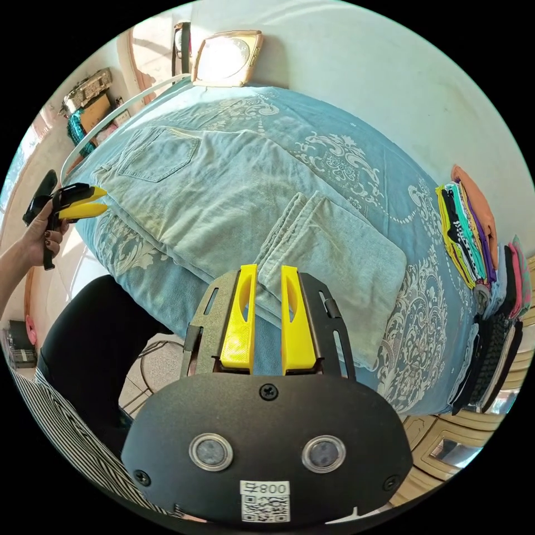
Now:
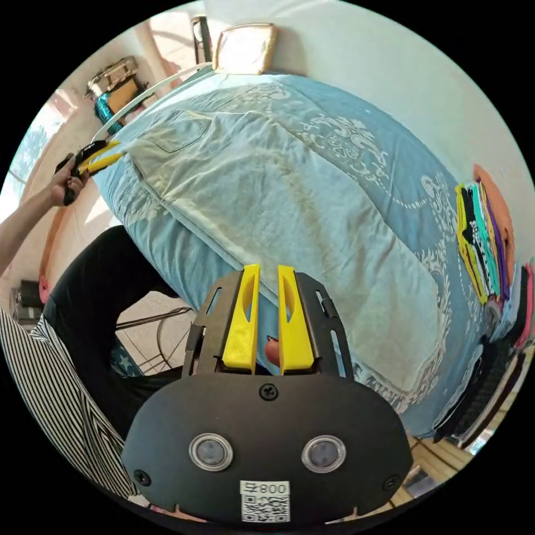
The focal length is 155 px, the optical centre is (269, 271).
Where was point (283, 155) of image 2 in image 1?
[290, 183]
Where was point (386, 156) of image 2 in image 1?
[378, 173]
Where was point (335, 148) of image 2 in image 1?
[334, 170]
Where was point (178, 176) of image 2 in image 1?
[173, 212]
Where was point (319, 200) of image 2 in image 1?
[333, 232]
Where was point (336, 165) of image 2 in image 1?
[337, 189]
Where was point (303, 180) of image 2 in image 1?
[313, 210]
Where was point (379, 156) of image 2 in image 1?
[372, 174]
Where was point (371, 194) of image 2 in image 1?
[372, 216]
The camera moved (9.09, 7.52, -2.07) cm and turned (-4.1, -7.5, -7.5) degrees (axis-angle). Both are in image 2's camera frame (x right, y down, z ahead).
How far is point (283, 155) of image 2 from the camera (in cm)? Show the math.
Same point in image 1: (290, 183)
Lens distortion: too large to triangulate
Depth by eye ≈ 35.4 cm
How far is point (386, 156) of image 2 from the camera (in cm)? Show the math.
Same point in image 1: (378, 173)
Lens distortion: too large to triangulate
Depth by eye ≈ 38.2 cm
